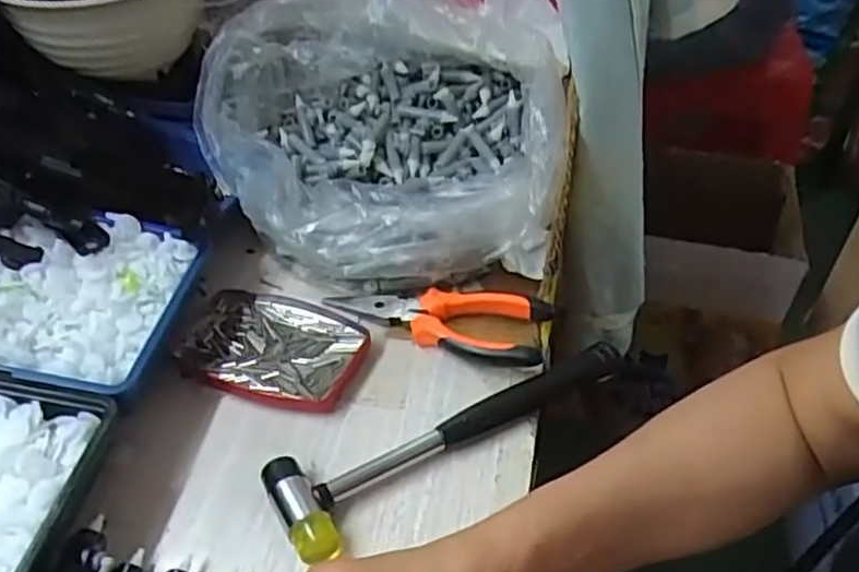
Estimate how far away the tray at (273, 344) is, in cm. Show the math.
Opposite edges: (190, 326), (357, 373)
Physical span across the view ≈ 11.6 cm
Span in the image = sqrt((357 - 190)^2 + (373 - 326)^2) = 173 px
Focal length ≈ 730 px
Distance from the camera = focal length * physical span / span in the image = 730 * 11.6 / 173 = 48.9 cm
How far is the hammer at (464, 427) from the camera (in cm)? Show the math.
Opposite edges: (267, 495), (623, 368)
Physical span across the view ≈ 22.8 cm
Span in the image = sqrt((623 - 267)^2 + (495 - 368)^2) = 378 px
Distance from the camera = focal length * physical span / span in the image = 730 * 22.8 / 378 = 44.0 cm
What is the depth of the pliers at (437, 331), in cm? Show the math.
Opposite edges: (326, 299), (554, 315)
Physical span across the view ≈ 15.5 cm
Span in the image = sqrt((554 - 326)^2 + (315 - 299)^2) = 229 px
Distance from the camera = focal length * physical span / span in the image = 730 * 15.5 / 229 = 49.4 cm
